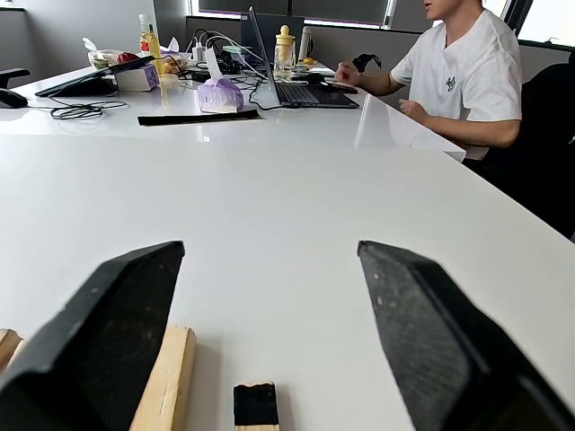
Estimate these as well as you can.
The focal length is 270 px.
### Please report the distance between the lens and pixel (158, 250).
0.084 m

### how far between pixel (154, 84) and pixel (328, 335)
0.933 m

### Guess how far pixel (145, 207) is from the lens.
0.329 m

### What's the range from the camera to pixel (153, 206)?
0.332 m

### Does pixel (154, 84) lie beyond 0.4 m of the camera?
yes

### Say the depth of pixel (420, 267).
0.068 m

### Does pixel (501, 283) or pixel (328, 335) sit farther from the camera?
pixel (501, 283)

